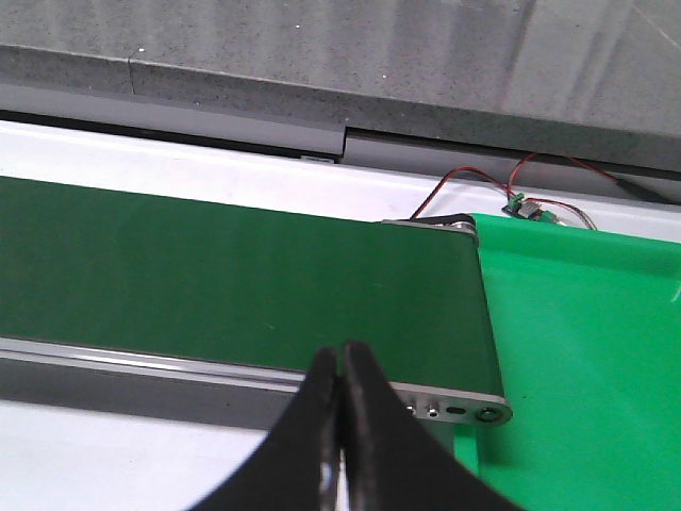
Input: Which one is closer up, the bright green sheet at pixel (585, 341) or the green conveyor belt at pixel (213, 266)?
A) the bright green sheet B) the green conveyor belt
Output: B
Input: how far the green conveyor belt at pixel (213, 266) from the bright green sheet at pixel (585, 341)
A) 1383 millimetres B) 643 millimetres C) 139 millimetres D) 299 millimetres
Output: D
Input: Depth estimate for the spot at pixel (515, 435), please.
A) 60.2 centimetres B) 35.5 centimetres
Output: B
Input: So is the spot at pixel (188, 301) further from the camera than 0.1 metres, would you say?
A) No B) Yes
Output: B
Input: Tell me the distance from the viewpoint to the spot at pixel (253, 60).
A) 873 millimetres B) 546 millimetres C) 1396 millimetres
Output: B
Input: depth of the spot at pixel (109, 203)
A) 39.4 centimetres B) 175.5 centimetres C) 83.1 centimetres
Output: A
